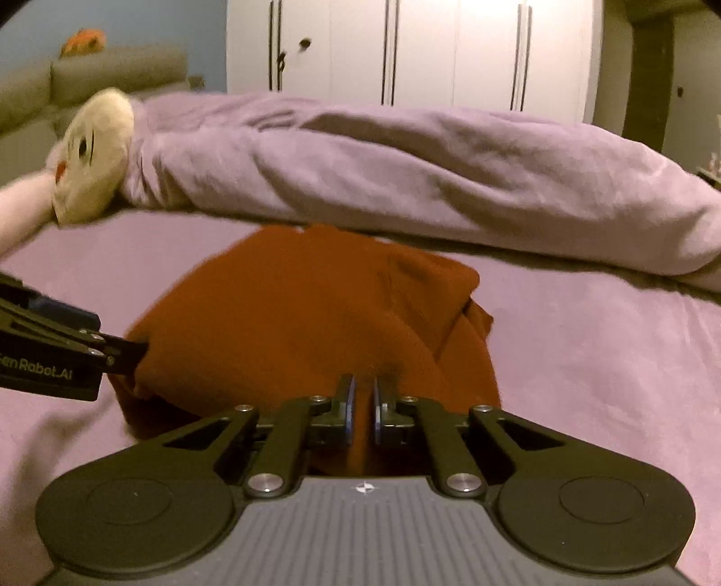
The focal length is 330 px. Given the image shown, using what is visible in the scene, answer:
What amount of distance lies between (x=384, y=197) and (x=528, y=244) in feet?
0.582

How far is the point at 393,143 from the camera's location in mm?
402

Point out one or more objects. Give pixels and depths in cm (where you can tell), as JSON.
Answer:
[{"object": "cream plush toy", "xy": [95, 153], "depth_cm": 41.1}, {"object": "garment", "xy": [289, 307]}, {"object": "rolled lilac duvet", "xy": [428, 180], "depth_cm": 36.7}]

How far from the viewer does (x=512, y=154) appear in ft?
1.083

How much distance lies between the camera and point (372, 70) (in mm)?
1726

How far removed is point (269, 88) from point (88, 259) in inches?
84.38

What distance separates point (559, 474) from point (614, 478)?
13mm

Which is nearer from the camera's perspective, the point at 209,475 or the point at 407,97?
the point at 209,475

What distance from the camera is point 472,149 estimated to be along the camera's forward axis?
1.150 ft

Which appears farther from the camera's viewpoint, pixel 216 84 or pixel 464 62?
pixel 216 84

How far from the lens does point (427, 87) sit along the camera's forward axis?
1.718 metres

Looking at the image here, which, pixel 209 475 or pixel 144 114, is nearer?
pixel 209 475

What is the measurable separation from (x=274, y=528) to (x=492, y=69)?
2.194 metres

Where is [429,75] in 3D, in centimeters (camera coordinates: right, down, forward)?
(39.0, -137.1, 166.7)

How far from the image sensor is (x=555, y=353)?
0.240m

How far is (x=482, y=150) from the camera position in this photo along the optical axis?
1.134 ft

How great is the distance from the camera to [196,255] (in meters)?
0.367

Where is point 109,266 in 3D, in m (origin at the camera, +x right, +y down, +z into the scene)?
(-0.336, -0.048, 0.347)
